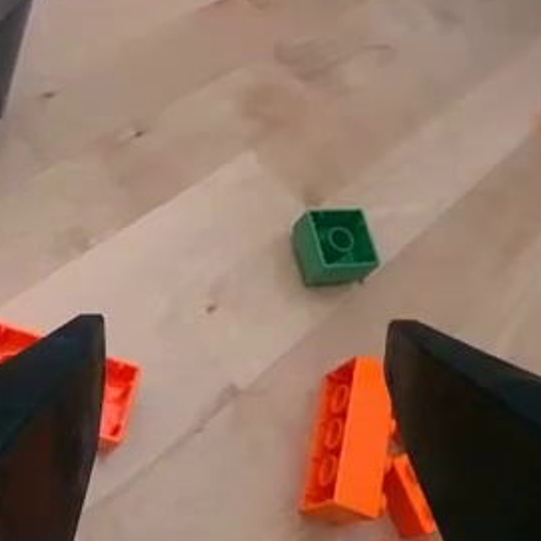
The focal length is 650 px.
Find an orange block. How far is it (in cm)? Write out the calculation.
Location: (352, 422)
Opposite edges: (338, 521), (365, 358)
Size in the image = √((365 − 338)² + (521 − 358)²) = 165 px
Real size ≈ 6.8 cm
Depth = focal length × real size ÷ size in the image = 650 × 6.8 ÷ 165 = 26.8 cm
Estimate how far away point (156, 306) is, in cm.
30.2
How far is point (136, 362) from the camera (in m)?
0.29
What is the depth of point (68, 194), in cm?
31.6
